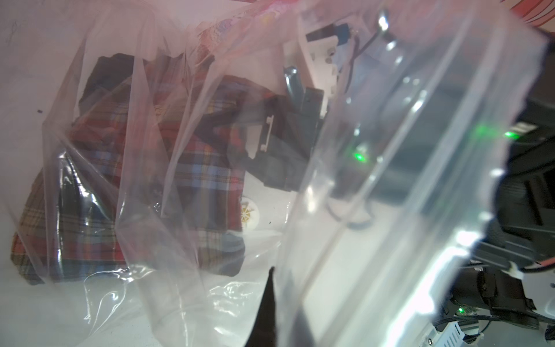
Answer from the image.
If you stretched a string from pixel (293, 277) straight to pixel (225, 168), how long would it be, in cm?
11cm or so.
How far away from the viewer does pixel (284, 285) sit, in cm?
Estimated at 8cm.
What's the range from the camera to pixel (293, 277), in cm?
Approximately 16cm.
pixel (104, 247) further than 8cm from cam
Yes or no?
Yes.
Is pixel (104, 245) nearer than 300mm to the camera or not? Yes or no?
Yes.
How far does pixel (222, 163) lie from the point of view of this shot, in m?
Maybe 0.20m.
